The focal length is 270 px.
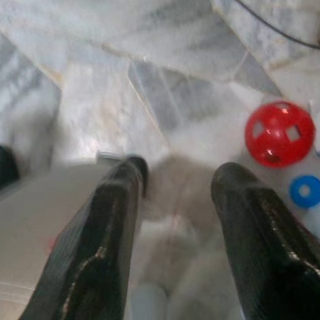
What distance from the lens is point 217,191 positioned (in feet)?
0.313

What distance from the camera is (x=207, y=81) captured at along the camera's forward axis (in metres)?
0.634

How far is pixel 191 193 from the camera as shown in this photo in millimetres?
649

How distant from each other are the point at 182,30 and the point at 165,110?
18.8 cm

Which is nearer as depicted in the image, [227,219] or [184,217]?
[227,219]

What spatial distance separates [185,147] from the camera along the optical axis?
642 millimetres

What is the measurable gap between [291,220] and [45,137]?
2.092 feet

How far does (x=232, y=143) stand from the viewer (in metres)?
0.645

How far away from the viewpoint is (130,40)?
24.32 inches

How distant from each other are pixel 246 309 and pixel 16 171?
635 mm

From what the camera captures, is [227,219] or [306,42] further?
[306,42]

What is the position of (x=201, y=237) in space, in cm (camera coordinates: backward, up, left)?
(-65.6, -18.6, -9.8)

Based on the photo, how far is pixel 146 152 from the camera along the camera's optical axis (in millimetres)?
638

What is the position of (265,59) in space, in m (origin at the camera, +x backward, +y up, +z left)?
(-0.636, 0.237, -0.247)

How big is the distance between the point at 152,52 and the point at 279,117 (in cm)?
32.4

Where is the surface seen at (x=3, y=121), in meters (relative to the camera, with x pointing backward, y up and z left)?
(-0.617, 0.089, 0.365)

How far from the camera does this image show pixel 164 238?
2.139ft

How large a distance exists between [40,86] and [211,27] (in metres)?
0.419

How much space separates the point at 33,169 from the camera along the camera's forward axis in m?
0.627

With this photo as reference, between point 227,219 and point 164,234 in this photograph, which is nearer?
point 227,219
